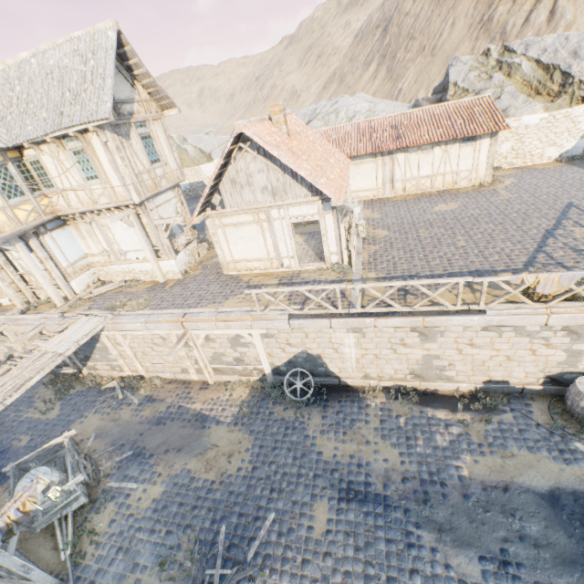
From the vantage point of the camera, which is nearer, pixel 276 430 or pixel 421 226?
pixel 276 430

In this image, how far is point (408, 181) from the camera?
18562 mm

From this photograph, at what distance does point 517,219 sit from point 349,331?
10002 millimetres

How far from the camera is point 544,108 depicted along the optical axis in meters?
19.2

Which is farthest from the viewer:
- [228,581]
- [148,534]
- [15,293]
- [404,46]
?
[404,46]

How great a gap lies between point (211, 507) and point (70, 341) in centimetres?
795

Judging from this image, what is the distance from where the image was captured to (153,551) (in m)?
7.99

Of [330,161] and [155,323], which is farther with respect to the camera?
[330,161]

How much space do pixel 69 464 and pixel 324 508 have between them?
25.4 ft

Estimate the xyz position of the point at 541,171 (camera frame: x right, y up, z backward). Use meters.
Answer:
(15.36, 7.44, -17.97)

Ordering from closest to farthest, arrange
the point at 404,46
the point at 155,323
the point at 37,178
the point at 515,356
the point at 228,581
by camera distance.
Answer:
the point at 228,581 → the point at 515,356 → the point at 155,323 → the point at 37,178 → the point at 404,46

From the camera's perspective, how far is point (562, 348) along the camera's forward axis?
8.63m

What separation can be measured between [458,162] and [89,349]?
22393 millimetres

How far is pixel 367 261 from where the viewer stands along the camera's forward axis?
12586mm

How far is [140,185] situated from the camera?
1255 cm

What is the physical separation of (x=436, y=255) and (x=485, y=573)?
9.61 m

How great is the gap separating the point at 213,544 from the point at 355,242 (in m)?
11.8

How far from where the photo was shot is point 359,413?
33.7ft

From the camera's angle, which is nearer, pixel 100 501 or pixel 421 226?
pixel 100 501

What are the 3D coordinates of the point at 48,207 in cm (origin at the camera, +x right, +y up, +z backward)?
(-1105, 384, -1327)

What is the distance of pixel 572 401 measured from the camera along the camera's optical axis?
8609 mm

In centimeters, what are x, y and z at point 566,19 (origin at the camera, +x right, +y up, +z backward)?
(2987, 2968, -3181)

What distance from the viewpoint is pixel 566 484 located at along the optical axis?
7.51 m
